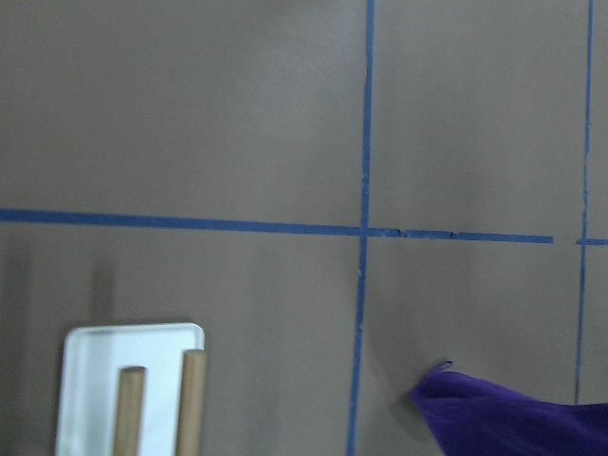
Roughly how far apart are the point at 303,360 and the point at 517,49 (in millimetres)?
495

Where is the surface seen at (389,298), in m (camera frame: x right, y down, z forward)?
(0.095, 0.076, 0.496)

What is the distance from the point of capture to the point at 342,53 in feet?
1.536

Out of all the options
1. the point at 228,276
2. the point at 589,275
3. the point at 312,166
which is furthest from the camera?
the point at 589,275

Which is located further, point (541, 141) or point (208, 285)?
point (541, 141)

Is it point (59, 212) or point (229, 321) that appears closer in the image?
point (59, 212)

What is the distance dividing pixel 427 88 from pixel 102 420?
0.475 m

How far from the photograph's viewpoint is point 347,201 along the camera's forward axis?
0.471 metres

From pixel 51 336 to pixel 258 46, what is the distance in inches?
12.35

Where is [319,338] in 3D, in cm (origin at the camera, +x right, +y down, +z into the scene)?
(1.6, 11.1, 45.6)

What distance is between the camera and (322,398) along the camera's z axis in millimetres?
458

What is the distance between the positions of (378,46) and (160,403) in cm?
42.4

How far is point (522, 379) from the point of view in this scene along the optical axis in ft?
1.963

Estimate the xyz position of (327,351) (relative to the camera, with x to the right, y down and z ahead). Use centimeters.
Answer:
(2.4, 12.5, 46.0)

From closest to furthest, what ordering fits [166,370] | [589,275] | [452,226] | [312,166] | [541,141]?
[166,370], [312,166], [452,226], [541,141], [589,275]

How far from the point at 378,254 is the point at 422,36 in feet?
0.859

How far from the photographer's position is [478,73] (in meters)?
0.560

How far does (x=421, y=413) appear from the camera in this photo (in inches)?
19.72

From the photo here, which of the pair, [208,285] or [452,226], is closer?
[208,285]

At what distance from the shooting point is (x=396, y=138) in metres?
0.501

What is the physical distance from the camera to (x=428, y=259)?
0.523m

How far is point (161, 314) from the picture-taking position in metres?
0.385

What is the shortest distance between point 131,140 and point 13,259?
13.0 cm
